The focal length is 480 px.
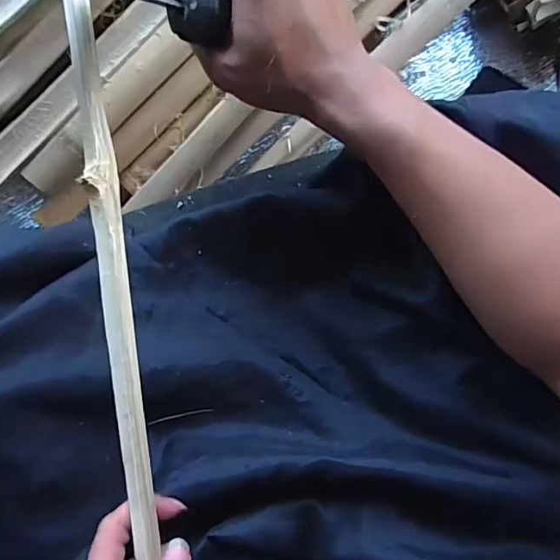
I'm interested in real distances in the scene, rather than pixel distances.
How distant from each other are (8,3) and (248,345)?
34.1 cm

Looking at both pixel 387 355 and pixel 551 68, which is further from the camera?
pixel 551 68

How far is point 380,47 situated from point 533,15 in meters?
0.141

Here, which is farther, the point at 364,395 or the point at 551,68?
the point at 551,68

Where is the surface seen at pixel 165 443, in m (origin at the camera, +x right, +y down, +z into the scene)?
(-0.089, 0.130, 0.375)

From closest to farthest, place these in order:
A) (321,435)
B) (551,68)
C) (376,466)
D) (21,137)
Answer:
1. (376,466)
2. (321,435)
3. (21,137)
4. (551,68)

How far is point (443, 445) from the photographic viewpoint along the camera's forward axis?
348 mm

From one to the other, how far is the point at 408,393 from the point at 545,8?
1.237 feet

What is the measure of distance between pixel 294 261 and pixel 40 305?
0.192m

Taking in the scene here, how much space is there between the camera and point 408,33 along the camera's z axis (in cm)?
46.2

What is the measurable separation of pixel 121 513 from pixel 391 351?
8.54 inches

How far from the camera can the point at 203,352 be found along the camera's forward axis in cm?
37.3

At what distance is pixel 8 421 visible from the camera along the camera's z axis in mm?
330

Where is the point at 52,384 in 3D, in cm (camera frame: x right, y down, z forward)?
(-16.0, 7.5, 33.8)

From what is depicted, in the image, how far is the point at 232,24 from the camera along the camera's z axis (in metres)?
0.279

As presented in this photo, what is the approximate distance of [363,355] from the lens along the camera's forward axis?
1.232 ft

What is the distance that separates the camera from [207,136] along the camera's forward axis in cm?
48.6

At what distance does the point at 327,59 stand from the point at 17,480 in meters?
0.350

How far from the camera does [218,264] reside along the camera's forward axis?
40.0 cm

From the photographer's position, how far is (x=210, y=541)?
0.329m

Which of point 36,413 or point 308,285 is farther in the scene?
point 308,285

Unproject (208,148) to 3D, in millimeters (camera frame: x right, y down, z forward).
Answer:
(-72, -130, 492)

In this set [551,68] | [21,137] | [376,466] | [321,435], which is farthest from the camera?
[551,68]
